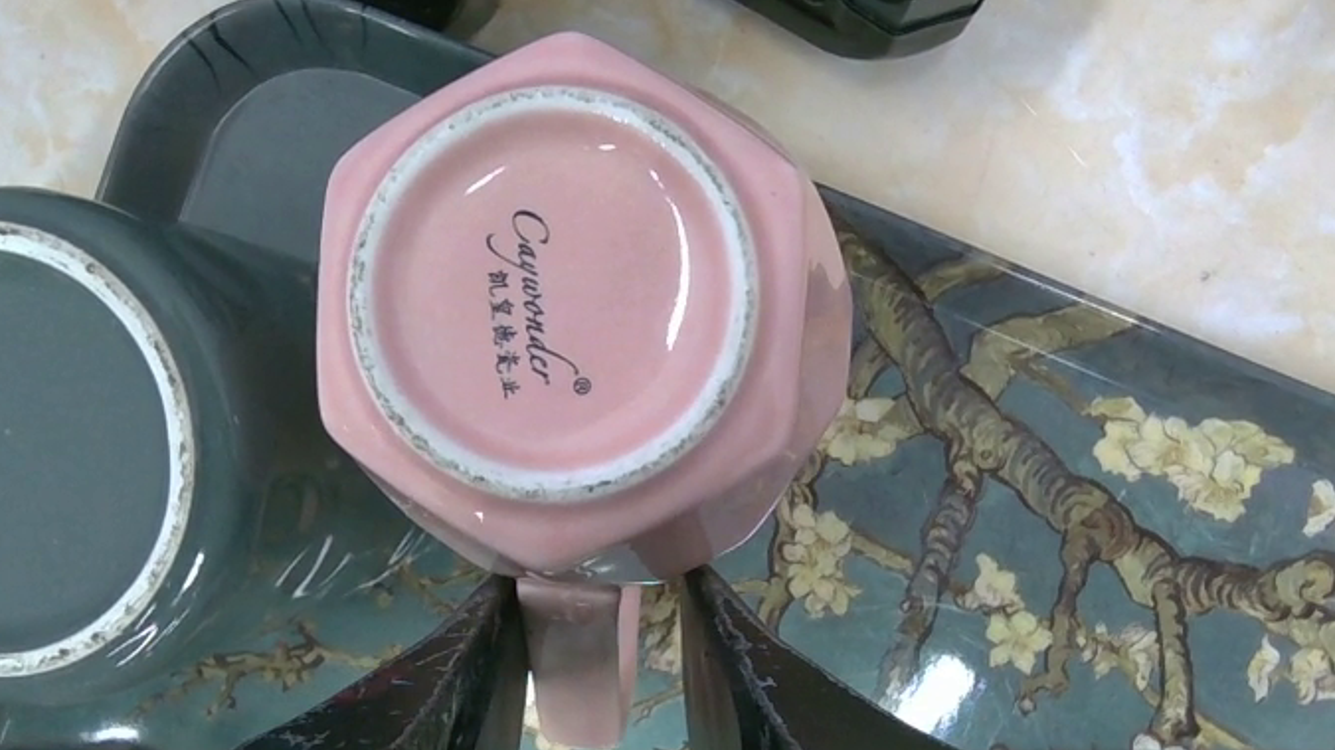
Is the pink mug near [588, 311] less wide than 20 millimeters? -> No.
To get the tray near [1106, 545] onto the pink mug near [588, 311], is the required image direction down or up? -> up
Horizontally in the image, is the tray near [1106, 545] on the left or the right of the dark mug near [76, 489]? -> right
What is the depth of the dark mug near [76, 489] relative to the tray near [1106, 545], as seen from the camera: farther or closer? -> closer
